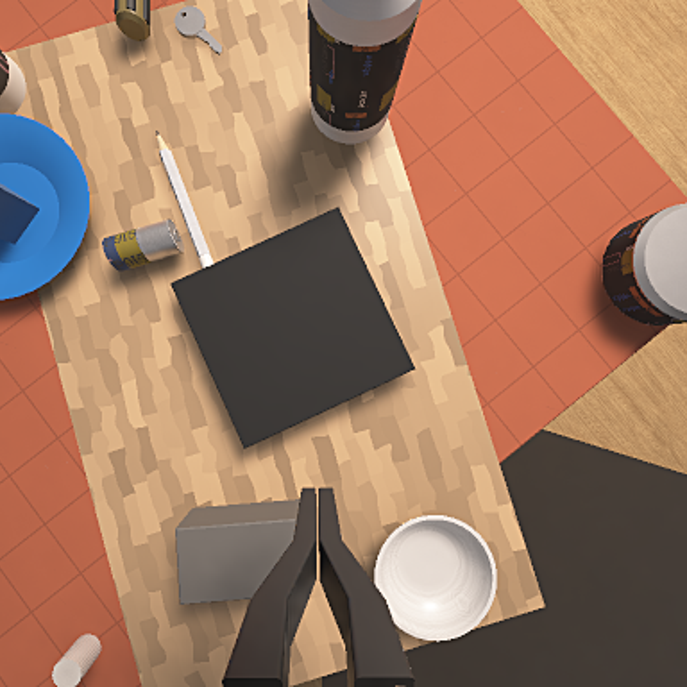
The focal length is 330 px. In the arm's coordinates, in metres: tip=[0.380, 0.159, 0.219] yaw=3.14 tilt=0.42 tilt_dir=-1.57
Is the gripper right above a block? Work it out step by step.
Block: at (231, 548)
Spot straight below the gripper: (317, 436)
Gap right in the picture: about -0.058 m
Gap up in the picture: about -0.066 m
Picture right, in the arm's axes = (cos(yaw), sin(yaw)) = (cos(3.14), sin(3.14)) = (-1.000, 0.002)
Picture up, in the arm's axes = (-sin(yaw), cos(yaw)) = (-0.002, -1.000)
Move = gap right * picture right + gap up * picture up = -0.058 * (-1.000, 0.002) + (-0.066) * (-0.002, -1.000) = (0.058, 0.066) m
Goal = tip + move = (0.380, 0.159) + (0.058, 0.066) = (0.438, 0.225) m
Distance to move = sqrt(0.058^2 + 0.066^2) = 0.088 m
Lined up (within 0.02 m)? 0.088 >= 0.02, so no
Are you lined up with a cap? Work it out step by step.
Cap: at (76, 661)
Spot straight below the gripper: (317, 436)
Gap right in the picture: about -0.171 m
Gap up in the picture: about -0.150 m
Picture right, in the arm's axes = (cos(yaw), sin(yaw)) = (cos(3.14), sin(3.14)) = (-1.000, 0.002)
Picture up, in the arm's axes = (-sin(yaw), cos(yaw)) = (-0.002, -1.000)
Move = gap right * picture right + gap up * picture up = -0.171 * (-1.000, 0.002) + (-0.150) * (-0.002, -1.000) = (0.171, 0.150) m
Goal = tip + move = (0.380, 0.159) + (0.171, 0.150) = (0.551, 0.309) m
Distance to move = sqrt(0.171^2 + 0.150^2) = 0.227 m
Lined up (within 0.02 m)? 0.227 >= 0.02, so no
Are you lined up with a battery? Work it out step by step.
Battery: at (144, 245)
Spot straight below the gripper: (317, 436)
Gap right in the picture: about -0.126 m
Gap up in the picture: about 0.144 m
Picture right, in the arm's axes = (cos(yaw), sin(yaw)) = (cos(3.14), sin(3.14)) = (-1.000, 0.002)
Picture up, in the arm's axes = (-sin(yaw), cos(yaw)) = (-0.002, -1.000)
Move = gap right * picture right + gap up * picture up = -0.126 * (-1.000, 0.002) + 0.144 * (-0.002, -1.000) = (0.126, -0.144) m
Goal = tip + move = (0.380, 0.159) + (0.126, -0.144) = (0.506, 0.015) m
Distance to move = sqrt(0.126^2 + (-0.144)^2) = 0.191 m
Lined up (within 0.02 m)? 0.191 >= 0.02, so no
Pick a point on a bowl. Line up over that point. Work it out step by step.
Bowl: at (437, 576)
Spot straight below the gripper: (317, 436)
Gap right in the picture: about 0.090 m
Gap up in the picture: about -0.105 m
Picture right, in the arm's axes = (cos(yaw), sin(yaw)) = (cos(3.14), sin(3.14)) = (-1.000, 0.002)
Picture up, in the arm's axes = (-sin(yaw), cos(yaw)) = (-0.002, -1.000)
Move = gap right * picture right + gap up * picture up = 0.090 * (-1.000, 0.002) + (-0.105) * (-0.002, -1.000) = (-0.090, 0.105) m
Goal = tip + move = (0.380, 0.159) + (-0.090, 0.105) = (0.290, 0.264) m
Distance to move = sqrt((-0.090)^2 + 0.105^2) = 0.138 m
Lined up before the move (within 0.02 m)? 0.138 >= 0.02, so no
